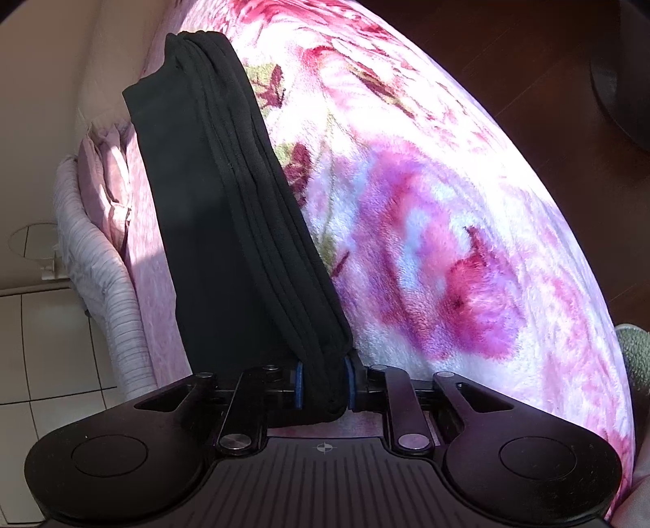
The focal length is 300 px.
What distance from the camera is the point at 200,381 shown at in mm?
84

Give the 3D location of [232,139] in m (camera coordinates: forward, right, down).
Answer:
(0.212, -0.074, -0.111)

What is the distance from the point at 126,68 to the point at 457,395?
1231 mm

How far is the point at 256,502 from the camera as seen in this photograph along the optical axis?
0.041 m

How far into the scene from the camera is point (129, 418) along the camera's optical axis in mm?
57

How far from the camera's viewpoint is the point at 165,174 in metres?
0.304

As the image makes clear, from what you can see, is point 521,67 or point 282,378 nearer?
point 282,378

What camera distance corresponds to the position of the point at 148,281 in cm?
67.0

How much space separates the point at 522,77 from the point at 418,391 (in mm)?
706

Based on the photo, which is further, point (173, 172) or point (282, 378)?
point (173, 172)

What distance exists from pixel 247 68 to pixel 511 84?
1.899 feet

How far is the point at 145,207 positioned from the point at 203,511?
0.784 metres

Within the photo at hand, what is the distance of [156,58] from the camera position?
0.559 metres

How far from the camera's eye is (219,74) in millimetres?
231

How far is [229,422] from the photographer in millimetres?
65

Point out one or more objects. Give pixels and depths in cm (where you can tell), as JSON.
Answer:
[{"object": "flowered blanket", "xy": [447, 243]}, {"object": "white striped cushion", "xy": [101, 284], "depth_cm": 78.7}]

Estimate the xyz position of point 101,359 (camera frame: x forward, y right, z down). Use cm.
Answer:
(171.6, -165.9, 58.5)

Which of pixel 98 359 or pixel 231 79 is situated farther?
pixel 98 359
